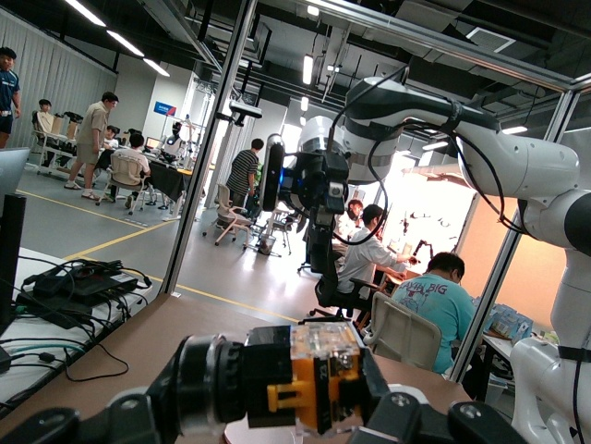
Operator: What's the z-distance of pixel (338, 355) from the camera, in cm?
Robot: 12.1 cm
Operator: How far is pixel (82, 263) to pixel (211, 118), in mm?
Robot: 644 mm
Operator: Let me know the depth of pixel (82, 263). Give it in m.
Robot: 1.176 m
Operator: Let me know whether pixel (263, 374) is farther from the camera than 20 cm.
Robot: no
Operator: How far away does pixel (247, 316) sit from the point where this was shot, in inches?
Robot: 54.4 in
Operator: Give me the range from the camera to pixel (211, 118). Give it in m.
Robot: 1.228 m
